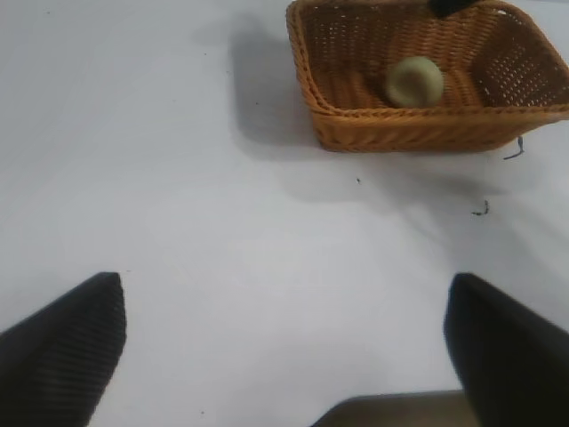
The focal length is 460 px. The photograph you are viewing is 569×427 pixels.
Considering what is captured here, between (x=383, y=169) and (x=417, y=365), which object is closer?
(x=417, y=365)

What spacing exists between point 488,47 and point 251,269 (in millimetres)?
364

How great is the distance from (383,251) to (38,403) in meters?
0.326

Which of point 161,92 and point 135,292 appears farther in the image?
point 161,92

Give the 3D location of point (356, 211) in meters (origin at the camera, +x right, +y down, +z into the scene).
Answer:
(0.059, 0.008, 0.407)

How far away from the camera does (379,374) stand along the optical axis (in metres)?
0.326

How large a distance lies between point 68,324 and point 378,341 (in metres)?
0.280

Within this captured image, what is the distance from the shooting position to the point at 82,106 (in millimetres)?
441

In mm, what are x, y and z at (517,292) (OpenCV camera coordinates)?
(185, 74, 377)

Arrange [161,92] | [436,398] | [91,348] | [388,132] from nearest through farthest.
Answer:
[91,348] → [436,398] → [388,132] → [161,92]

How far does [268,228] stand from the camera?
0.387 metres

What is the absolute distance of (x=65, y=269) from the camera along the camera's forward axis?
0.344 metres

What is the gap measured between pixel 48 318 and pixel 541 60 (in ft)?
1.591

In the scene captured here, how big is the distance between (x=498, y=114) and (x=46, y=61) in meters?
0.437

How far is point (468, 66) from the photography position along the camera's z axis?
1.740 ft

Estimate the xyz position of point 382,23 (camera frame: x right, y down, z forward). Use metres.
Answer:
(0.097, -0.186, 0.483)

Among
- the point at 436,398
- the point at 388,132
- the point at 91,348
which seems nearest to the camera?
the point at 91,348

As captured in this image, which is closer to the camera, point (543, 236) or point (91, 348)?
point (91, 348)

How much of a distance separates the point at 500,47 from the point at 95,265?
1.486 ft

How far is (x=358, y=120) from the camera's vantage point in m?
0.372

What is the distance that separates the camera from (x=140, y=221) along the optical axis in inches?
14.79

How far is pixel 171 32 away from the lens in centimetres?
52.5

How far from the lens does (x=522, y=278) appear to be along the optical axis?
0.384 metres
